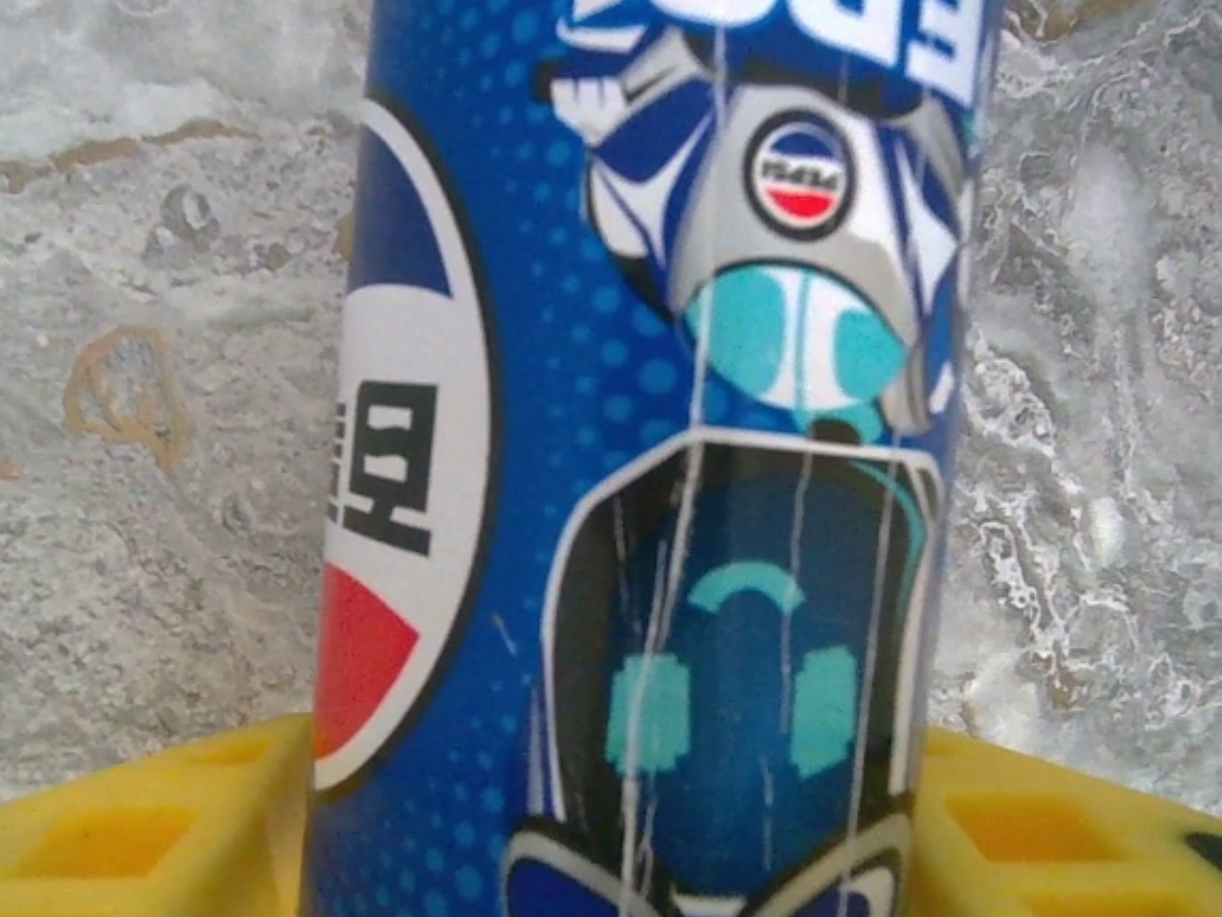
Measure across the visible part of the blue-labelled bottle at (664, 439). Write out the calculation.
True size: about 5.0 cm
Opposite edges: (336, 414), (951, 462)
Size in pixels = sqrt((951 - 336)^2 + (462 - 414)^2) = 617 px
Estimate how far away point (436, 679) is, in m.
0.063
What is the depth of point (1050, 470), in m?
0.126
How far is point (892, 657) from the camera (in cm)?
6.0
